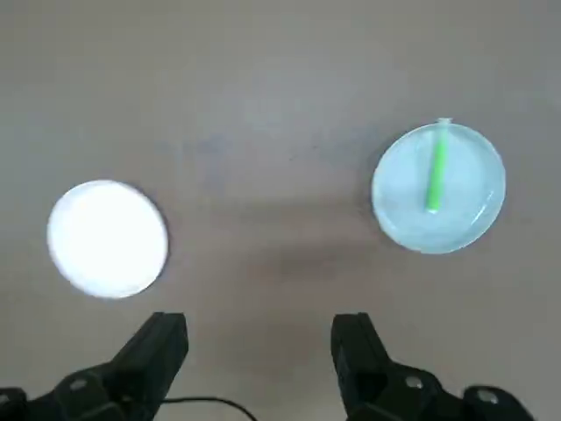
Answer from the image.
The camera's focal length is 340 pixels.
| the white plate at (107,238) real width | 20 cm. |
